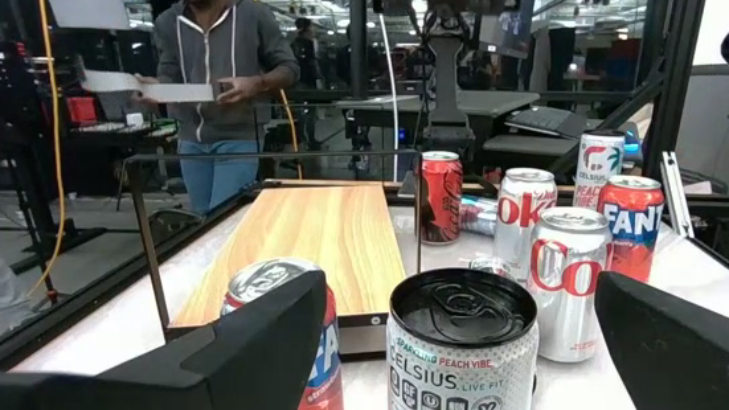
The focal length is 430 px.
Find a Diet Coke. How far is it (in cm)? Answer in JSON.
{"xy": [569, 253], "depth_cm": 32.1}
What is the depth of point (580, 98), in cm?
333.5
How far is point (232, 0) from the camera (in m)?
1.487
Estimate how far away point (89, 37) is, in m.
2.825
